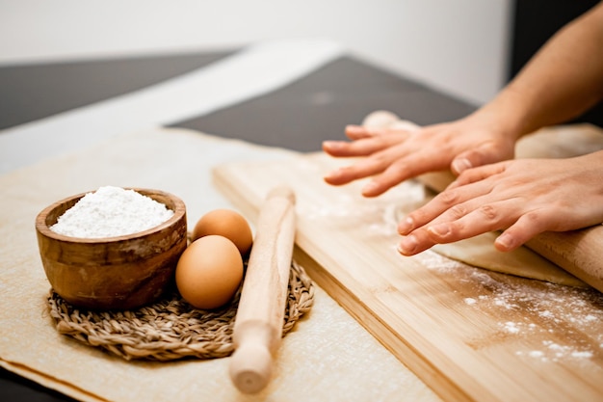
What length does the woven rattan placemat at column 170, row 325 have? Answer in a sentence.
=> A ruler laid along the woven rattan placemat at column 170, row 325 would read about 18.1 cm.
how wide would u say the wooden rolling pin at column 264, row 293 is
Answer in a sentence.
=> Measured across, the wooden rolling pin at column 264, row 293 comes to 3.0 cm.
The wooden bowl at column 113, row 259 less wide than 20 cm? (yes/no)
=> yes
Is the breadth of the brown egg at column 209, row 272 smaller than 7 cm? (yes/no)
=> yes
